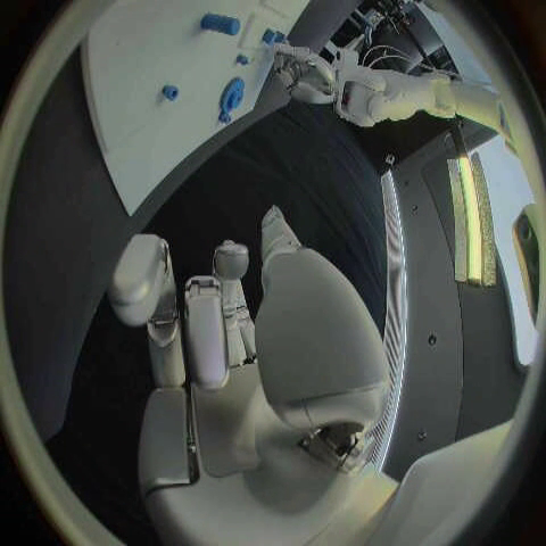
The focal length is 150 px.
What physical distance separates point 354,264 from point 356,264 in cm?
3.9

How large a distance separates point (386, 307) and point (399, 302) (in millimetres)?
174

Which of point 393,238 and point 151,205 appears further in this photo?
point 393,238

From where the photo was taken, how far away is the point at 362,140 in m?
1.879

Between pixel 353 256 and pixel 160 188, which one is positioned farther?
pixel 353 256

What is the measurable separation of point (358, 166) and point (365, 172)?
199 millimetres

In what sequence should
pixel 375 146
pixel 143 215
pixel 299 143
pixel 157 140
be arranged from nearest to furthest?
pixel 157 140 → pixel 143 215 → pixel 299 143 → pixel 375 146

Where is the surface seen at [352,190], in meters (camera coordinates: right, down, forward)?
(0.802, -0.635, 1.275)

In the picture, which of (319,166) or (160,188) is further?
(319,166)

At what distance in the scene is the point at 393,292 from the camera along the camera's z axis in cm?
133.7

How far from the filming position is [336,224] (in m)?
1.009

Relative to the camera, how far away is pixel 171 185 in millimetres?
259

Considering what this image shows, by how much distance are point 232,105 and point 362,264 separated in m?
1.253

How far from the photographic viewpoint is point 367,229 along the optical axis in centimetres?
130.7

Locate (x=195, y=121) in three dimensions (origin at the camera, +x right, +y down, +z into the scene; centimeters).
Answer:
(-12.4, -20.3, 19.1)

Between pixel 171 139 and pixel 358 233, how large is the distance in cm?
137.2

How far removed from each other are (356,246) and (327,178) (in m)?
0.498

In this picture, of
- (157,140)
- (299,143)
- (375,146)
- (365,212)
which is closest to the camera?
(157,140)

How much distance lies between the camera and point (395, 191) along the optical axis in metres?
1.765

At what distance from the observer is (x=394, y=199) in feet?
5.699

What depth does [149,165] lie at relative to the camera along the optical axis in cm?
16.2

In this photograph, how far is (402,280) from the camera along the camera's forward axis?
131.3cm

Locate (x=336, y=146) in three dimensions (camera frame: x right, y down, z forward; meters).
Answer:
(0.715, -1.079, 1.331)
